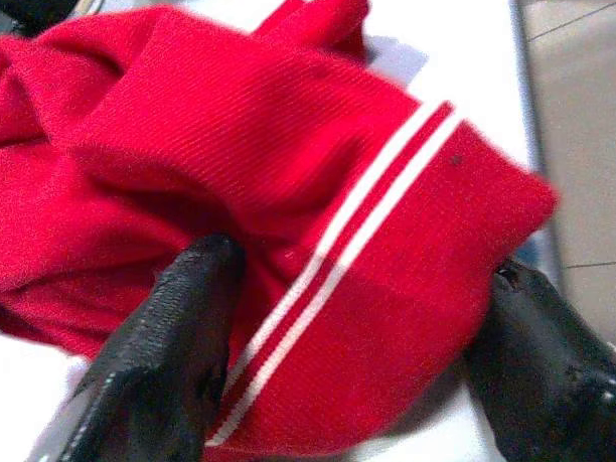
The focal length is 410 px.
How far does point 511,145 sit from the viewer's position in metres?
0.093

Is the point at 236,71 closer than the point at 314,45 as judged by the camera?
Yes

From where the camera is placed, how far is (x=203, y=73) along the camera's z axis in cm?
8.3

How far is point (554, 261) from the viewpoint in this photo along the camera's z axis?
0.083 meters

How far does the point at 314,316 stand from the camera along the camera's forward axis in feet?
0.266

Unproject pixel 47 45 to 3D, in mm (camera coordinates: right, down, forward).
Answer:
(-74, -52, 115)

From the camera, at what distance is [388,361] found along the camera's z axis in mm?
79

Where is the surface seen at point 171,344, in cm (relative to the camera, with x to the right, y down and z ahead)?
(-2.1, 1.7, 6.2)

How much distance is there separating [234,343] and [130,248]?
33 mm

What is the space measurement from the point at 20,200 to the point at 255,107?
0.069 m

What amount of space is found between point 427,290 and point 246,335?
4.0cm

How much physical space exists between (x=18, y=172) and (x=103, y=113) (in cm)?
4.8

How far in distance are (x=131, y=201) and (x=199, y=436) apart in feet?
0.178

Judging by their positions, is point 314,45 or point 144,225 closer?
point 144,225

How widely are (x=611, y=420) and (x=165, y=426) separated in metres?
0.062

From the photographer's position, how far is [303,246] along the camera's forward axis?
8.5cm

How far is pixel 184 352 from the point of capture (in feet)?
0.206

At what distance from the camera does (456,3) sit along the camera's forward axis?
130 millimetres

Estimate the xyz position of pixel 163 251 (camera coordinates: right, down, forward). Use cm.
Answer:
(-3.4, 0.5, 9.7)

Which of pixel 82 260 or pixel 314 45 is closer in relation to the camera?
pixel 82 260

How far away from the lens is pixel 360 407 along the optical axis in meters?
0.081
